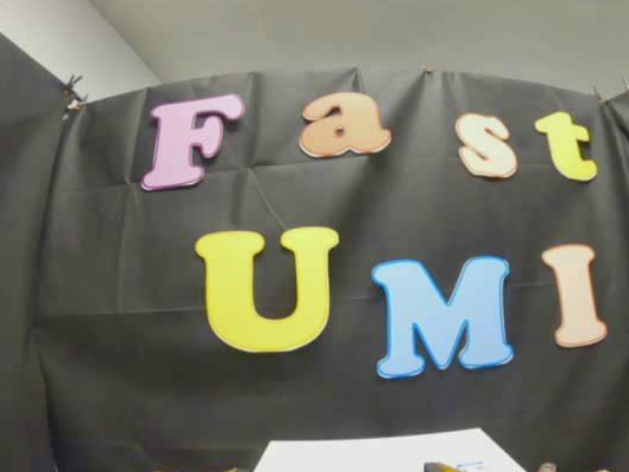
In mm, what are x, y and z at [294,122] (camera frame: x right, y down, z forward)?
(-61, -389, 1081)

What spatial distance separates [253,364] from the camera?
82.6 cm

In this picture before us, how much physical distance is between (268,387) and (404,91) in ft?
3.492

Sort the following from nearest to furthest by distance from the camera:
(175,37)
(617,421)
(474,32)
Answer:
(617,421)
(474,32)
(175,37)

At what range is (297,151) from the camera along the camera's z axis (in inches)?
41.08

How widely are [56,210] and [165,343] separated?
558mm

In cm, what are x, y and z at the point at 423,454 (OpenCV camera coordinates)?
(18.9, 42.4, 52.9)

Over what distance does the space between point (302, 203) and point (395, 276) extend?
32.0 cm

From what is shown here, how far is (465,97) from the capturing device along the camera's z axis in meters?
1.121

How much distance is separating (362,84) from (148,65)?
1.765 metres

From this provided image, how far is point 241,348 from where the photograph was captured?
0.835 m

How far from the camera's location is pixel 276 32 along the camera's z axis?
6.257 feet

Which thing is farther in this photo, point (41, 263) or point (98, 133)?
point (98, 133)

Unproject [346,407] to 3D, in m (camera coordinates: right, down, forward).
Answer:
(0.074, 0.458, 0.803)

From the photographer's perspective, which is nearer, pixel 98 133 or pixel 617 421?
pixel 617 421

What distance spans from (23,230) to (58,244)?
0.120 m

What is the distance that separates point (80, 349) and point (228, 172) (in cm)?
66.1

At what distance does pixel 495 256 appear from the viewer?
36.64 inches

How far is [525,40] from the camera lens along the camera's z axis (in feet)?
4.767

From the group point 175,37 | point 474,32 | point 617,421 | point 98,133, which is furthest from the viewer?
point 175,37

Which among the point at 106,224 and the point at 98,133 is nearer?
the point at 106,224

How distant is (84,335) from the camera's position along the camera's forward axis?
79.5 centimetres

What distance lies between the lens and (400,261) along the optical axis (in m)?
0.923
